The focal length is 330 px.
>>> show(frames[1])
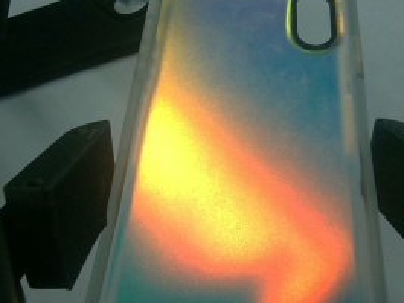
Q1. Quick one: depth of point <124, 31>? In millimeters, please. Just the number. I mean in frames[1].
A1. 238

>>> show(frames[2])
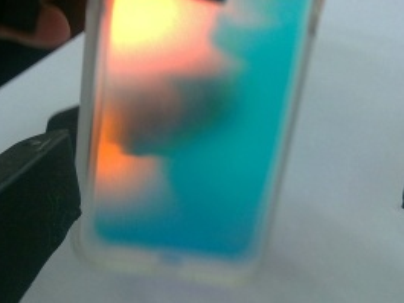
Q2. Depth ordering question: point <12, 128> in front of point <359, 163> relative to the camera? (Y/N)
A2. N

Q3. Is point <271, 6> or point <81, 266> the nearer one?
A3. point <271, 6>

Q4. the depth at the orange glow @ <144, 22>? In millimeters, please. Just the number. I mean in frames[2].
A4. 118

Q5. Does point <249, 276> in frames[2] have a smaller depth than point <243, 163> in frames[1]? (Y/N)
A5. N

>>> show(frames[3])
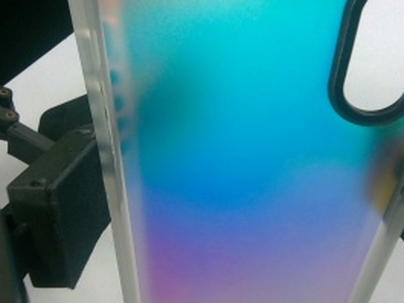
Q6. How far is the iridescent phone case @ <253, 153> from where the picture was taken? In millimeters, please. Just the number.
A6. 77

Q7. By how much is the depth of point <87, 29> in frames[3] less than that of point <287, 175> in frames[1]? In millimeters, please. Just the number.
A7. 20

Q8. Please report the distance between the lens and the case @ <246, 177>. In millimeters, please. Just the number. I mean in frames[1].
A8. 86

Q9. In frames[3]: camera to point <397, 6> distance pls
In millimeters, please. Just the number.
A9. 282

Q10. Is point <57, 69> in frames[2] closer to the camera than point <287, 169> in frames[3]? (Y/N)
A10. N

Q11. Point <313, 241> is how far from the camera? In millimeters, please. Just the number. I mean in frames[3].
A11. 89

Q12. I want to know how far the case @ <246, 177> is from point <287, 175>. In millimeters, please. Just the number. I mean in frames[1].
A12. 11

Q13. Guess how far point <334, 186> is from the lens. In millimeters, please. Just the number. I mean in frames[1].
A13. 84

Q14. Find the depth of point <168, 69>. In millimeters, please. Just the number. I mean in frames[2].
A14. 123

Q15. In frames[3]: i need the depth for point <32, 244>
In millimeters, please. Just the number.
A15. 75

